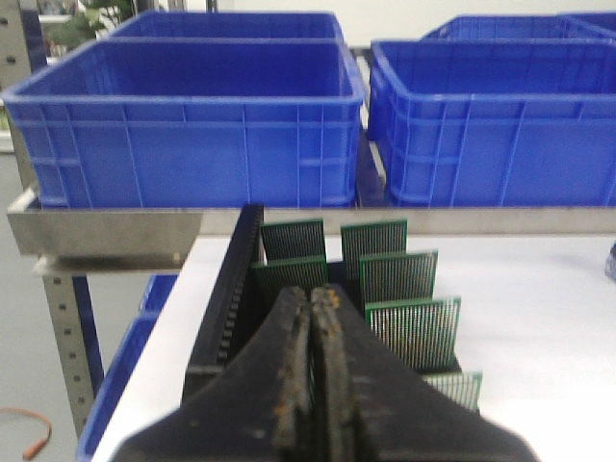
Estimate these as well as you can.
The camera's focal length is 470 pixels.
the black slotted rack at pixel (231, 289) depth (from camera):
33 centimeters
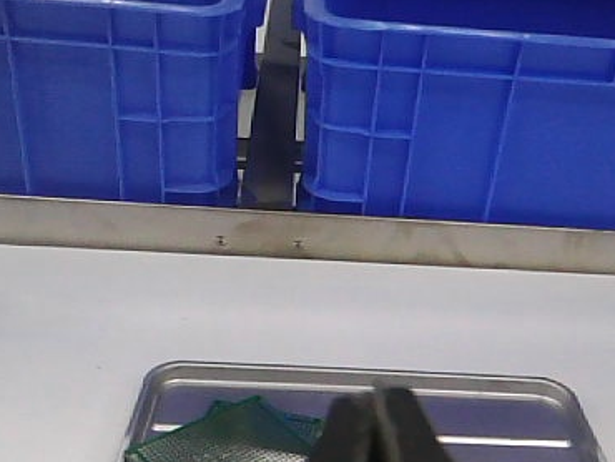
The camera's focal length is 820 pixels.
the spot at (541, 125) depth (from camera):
57 centimeters
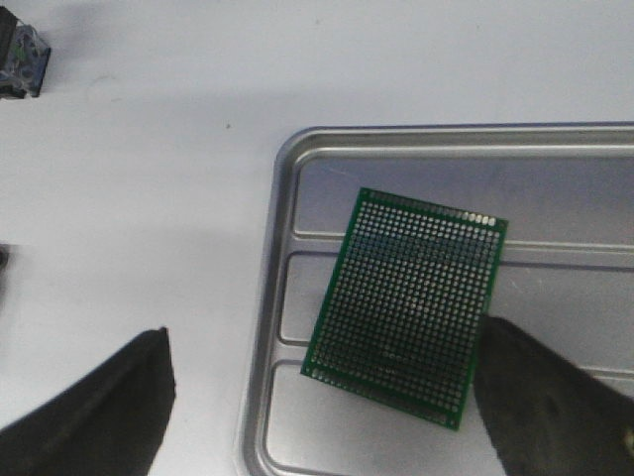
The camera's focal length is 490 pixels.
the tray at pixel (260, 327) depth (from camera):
20 centimeters
